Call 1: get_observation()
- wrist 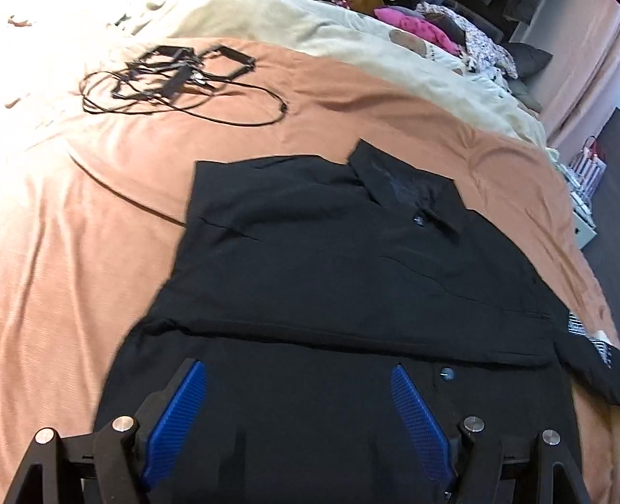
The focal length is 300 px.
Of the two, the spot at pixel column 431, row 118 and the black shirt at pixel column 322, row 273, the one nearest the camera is the black shirt at pixel column 322, row 273.
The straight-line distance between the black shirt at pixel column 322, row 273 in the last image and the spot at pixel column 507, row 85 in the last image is 72.3 inches.
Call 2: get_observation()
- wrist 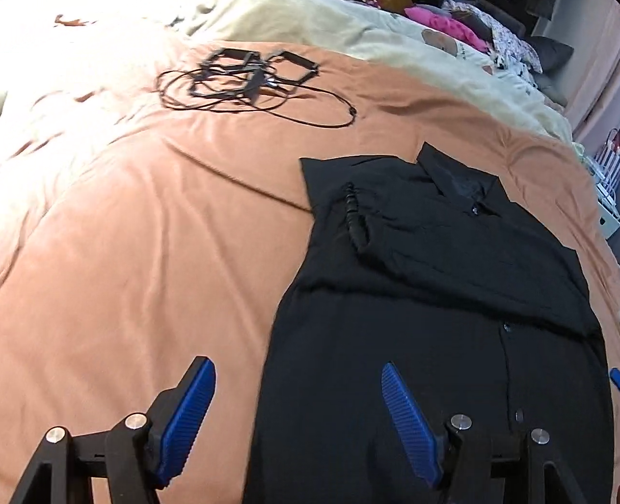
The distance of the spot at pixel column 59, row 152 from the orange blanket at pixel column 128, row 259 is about 11.6 inches.
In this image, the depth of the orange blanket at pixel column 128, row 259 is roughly 9.7 inches.
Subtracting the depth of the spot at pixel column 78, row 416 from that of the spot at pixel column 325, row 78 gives 16.6 inches.
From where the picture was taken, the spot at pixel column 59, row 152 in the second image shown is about 12.9 inches away.
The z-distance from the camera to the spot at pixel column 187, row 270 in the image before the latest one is 8.2 inches.
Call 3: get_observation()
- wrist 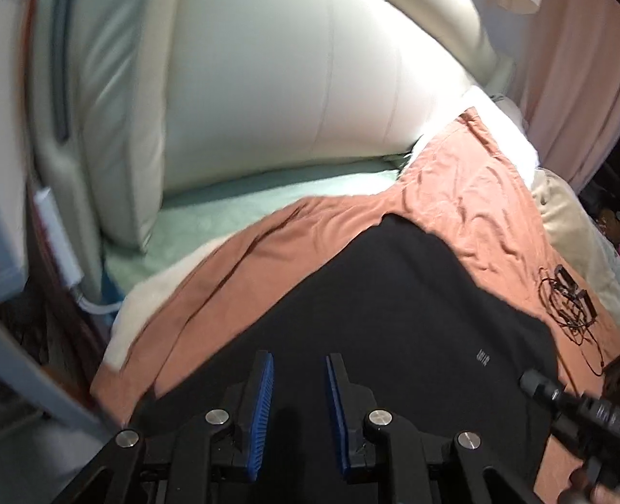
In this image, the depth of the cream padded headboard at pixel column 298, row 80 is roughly 14.4 inches.
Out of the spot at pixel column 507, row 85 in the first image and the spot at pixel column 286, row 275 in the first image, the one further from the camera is the spot at pixel column 507, row 85 in the first image.
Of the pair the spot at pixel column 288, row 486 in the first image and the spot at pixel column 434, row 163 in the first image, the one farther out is the spot at pixel column 434, row 163 in the first image.
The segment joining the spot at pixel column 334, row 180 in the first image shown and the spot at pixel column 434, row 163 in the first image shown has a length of 10.8 inches.
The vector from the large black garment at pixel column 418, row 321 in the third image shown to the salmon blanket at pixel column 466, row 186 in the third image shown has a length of 20.9 inches.
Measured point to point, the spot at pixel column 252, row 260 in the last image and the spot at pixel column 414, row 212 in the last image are 13.8 inches apart.
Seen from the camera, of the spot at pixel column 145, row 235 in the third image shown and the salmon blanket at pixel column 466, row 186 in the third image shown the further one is the salmon blanket at pixel column 466, row 186 in the third image shown.
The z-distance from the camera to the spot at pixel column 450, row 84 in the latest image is 27.2 inches.
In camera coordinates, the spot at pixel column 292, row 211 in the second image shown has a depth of 13.0 inches.
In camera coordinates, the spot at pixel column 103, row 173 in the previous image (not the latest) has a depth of 12.4 inches.
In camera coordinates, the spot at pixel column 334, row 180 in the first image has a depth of 13.0 inches.
